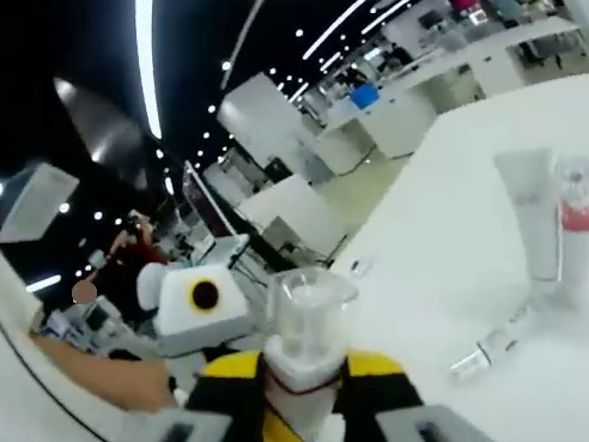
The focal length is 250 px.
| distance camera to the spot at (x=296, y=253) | 2.26 meters. |
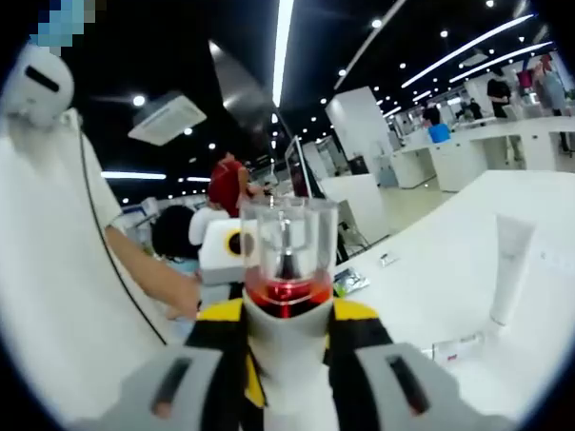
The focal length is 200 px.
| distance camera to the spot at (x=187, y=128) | 2.60 meters. |
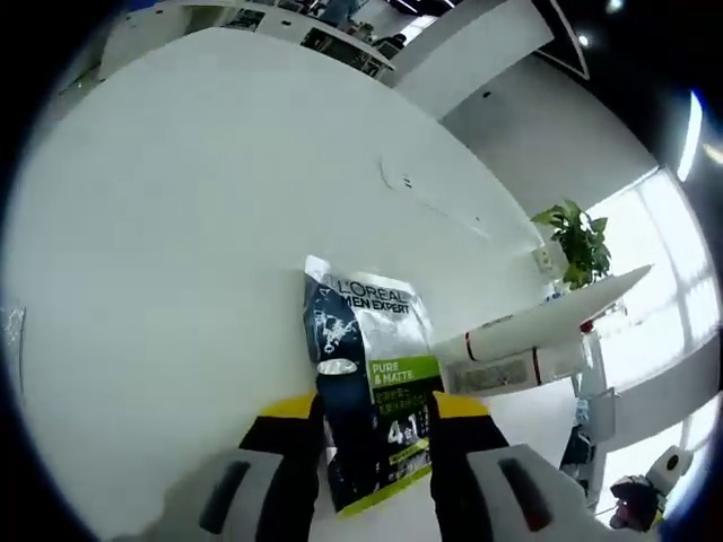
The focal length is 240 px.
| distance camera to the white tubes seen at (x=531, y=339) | 0.13 meters. |
